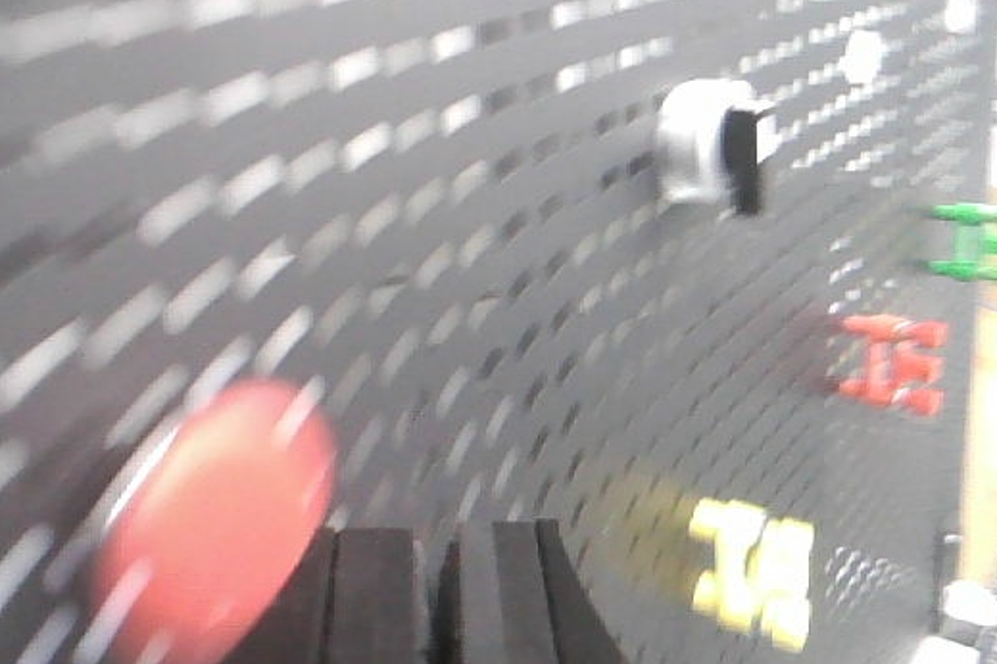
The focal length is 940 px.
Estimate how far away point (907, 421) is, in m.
0.582
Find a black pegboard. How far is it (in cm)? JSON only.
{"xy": [477, 311], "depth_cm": 23.8}
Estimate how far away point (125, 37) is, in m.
0.152
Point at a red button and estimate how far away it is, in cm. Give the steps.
Position in the image: (216, 524)
Endpoints: (122, 661), (310, 392)
Apparent size = √((310 - 122)² + (661 - 392)²) = 328 px
Actual size ≈ 6.1 cm
Depth = focal length · actual size / apparent size = 940 · 6.1 / 328 = 17.5 cm
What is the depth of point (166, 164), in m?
0.164
